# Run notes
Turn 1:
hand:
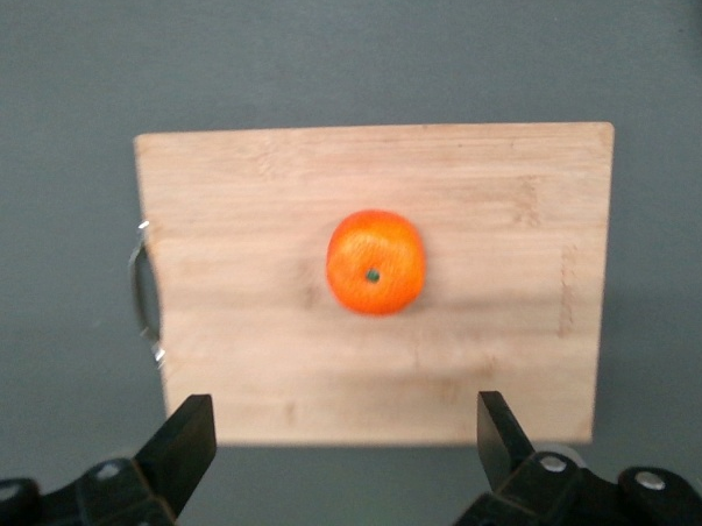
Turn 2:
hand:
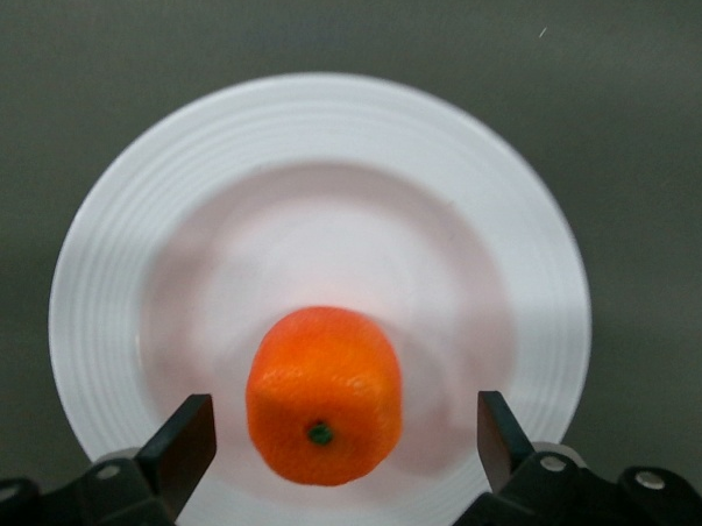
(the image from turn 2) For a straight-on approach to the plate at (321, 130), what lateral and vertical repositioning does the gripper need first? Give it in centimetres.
Shift it 1.1 cm left and 10.7 cm up.
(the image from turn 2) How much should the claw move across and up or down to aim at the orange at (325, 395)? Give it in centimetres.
Roughly 0.7 cm left and 1.3 cm up.
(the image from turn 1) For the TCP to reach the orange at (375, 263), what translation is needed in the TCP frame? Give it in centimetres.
The orange at (375, 263) is 1.0 cm right, 4.6 cm up and 10.8 cm forward.
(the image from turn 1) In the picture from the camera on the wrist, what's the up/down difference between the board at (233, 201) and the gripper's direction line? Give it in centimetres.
Should be 8.4 cm up.
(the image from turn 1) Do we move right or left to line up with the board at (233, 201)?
Left, judging by the image.
